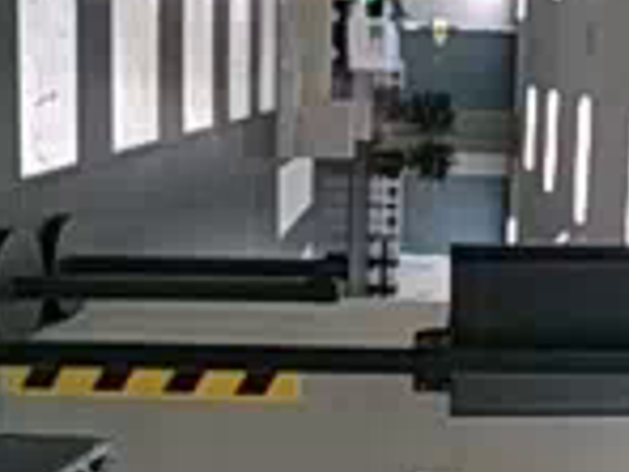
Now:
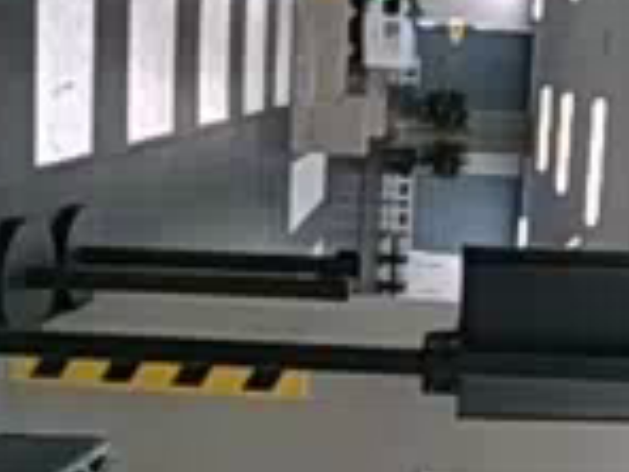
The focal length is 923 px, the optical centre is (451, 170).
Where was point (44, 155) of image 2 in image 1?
[29, 165]
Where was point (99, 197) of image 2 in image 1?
[86, 207]
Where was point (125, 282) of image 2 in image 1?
[112, 290]
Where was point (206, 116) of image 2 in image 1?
[191, 124]
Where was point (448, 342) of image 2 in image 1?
[438, 340]
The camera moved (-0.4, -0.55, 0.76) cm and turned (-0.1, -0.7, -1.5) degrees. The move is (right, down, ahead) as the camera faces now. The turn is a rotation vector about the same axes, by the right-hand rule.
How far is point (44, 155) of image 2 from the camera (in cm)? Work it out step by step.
Same point in image 1: (29, 165)
Lens distortion: small
With the camera's turn undone = (29, 165) rotated by (0.1, 0.7, 1.5) degrees = (43, 153)
Disparity in y = 153 − 155 = -2 px, too small to triangulate
Depth by eye ≈ 261.8 cm
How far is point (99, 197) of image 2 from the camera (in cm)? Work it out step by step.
Same point in image 1: (86, 207)
Lens distortion: small
With the camera's turn undone = (86, 207) rotated by (0.1, 0.7, 1.5) degrees = (98, 196)
Disparity in x = 98 − 99 = -1 px, too small to triangulate
Depth by eye ≈ 306.6 cm
